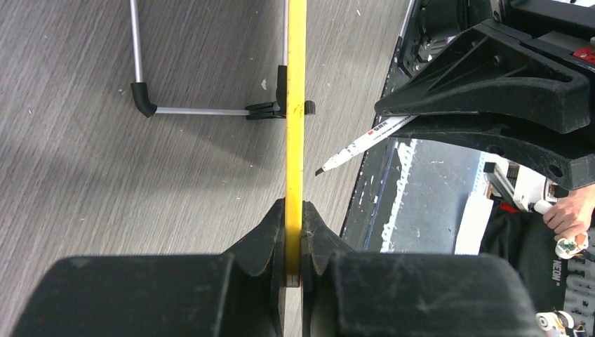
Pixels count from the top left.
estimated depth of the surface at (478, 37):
18.4 cm
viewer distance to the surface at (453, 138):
19.1 cm
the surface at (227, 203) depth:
29.3 cm
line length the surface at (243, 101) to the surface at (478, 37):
19.7 cm
